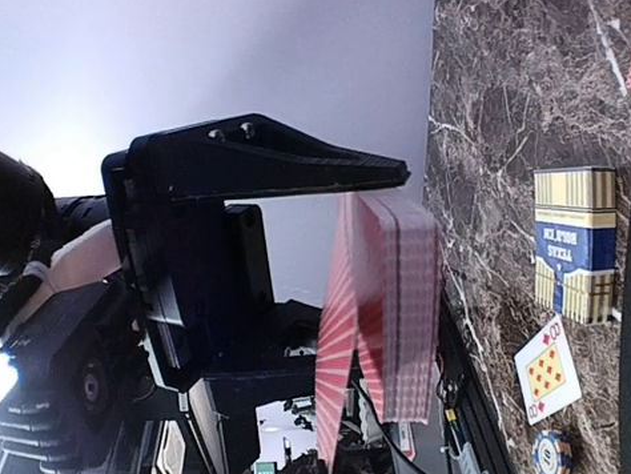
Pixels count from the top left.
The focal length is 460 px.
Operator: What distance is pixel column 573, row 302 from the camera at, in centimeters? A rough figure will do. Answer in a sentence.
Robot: In camera coordinates, pixel column 573, row 302 has a depth of 24 cm.
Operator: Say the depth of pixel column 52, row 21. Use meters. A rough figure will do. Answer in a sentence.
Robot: The z-distance from the camera to pixel column 52, row 21 is 0.52 m.
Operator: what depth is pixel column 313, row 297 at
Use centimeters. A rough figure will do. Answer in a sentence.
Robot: Along the camera's viewing axis, pixel column 313, row 297 is 78 cm out.
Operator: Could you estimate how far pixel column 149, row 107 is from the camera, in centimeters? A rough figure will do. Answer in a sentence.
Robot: Relative to the camera, pixel column 149, row 107 sits at a depth of 60 cm.
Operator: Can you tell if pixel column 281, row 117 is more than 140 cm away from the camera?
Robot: No
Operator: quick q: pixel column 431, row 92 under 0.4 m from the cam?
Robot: No
